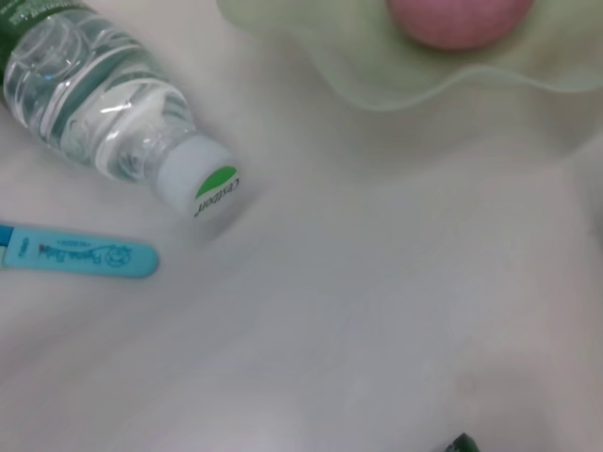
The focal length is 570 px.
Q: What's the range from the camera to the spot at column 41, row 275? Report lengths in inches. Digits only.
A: 10.1
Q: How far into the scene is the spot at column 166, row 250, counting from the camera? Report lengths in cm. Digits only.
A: 25.2
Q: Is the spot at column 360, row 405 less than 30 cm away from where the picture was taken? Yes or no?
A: yes
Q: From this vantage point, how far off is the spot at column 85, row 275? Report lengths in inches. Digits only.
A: 10.0
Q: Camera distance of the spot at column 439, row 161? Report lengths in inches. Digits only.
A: 9.8
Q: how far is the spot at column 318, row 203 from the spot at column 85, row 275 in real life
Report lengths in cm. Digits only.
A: 10.8
